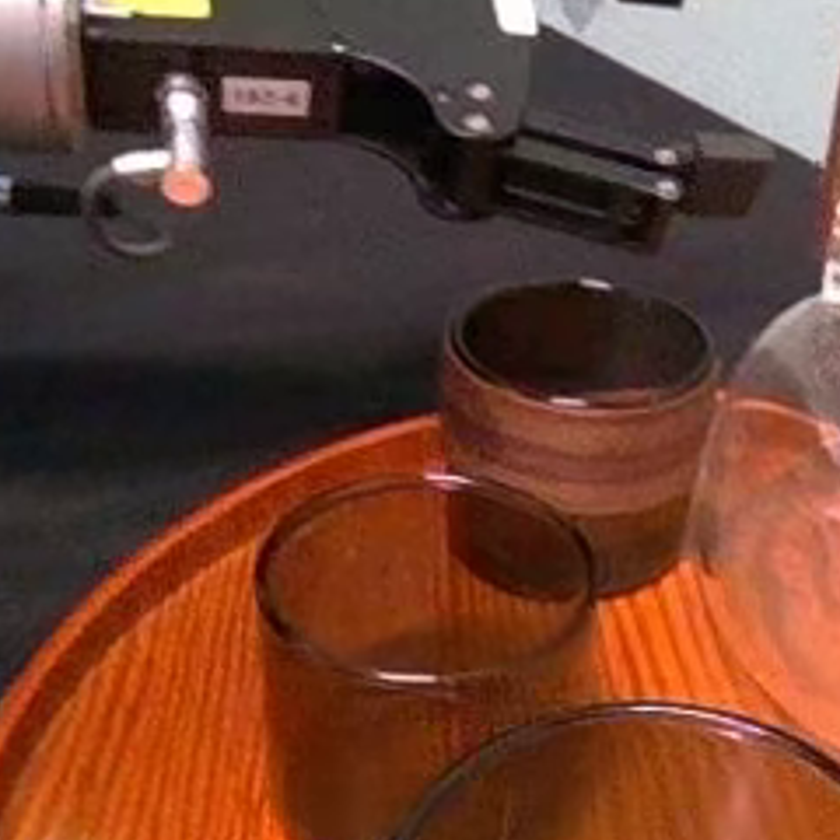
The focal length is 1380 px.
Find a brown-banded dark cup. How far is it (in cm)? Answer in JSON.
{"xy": [628, 418], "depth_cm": 32.0}
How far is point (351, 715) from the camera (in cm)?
24.5
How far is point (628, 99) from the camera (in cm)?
70.2
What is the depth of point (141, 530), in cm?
37.4
